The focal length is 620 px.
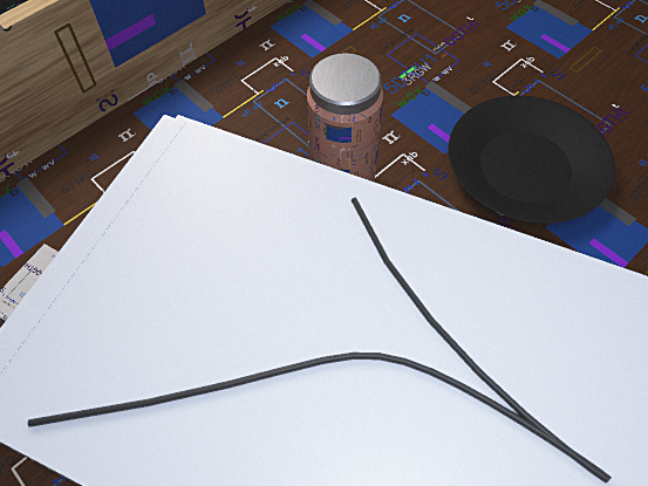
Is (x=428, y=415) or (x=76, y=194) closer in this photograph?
(x=428, y=415)

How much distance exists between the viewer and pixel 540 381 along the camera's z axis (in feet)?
0.954

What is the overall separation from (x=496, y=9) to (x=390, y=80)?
0.184m

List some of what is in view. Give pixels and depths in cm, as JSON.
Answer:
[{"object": "plate", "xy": [531, 159], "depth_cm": 65.1}, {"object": "jar", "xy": [345, 114], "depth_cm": 51.0}]

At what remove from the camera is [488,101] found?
2.199 feet

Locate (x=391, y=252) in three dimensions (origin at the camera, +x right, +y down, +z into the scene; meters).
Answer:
(0.036, 0.005, 0.327)

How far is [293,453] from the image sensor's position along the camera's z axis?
27.5 centimetres

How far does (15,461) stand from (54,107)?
348 millimetres

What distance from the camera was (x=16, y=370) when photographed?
0.295 metres

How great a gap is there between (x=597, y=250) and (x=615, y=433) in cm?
35.5

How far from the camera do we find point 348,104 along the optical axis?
50.1cm

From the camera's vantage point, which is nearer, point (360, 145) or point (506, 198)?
point (360, 145)

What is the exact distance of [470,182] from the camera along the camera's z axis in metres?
0.622

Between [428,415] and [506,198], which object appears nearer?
[428,415]

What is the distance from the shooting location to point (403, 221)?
336 mm

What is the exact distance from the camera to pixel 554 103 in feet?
2.190

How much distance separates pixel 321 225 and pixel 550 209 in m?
0.354

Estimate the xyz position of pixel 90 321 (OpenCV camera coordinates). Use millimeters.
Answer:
(-116, 39, 308)
